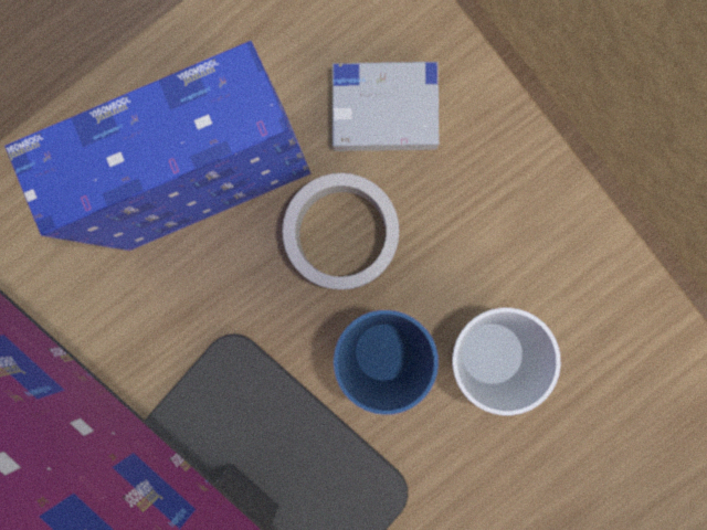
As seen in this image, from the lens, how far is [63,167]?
1.869 ft

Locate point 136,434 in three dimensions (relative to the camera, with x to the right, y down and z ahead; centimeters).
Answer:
(-15.0, 11.7, 60.6)

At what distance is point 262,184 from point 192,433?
8.86 inches

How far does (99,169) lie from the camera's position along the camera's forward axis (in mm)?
569

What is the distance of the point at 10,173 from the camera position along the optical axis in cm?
78.5

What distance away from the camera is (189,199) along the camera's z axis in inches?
25.91

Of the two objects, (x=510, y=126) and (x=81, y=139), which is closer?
(x=81, y=139)

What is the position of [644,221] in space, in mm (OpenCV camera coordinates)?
(539, -81, 1644)

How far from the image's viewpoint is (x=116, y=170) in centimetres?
56.9

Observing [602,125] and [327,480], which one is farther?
[602,125]

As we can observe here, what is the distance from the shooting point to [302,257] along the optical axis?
2.391ft

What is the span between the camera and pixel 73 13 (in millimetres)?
1679

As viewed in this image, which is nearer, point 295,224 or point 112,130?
point 112,130

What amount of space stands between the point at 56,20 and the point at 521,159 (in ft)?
3.98

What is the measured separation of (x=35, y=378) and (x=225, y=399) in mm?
233

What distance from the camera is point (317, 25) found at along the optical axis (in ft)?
2.57

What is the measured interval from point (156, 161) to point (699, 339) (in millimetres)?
489
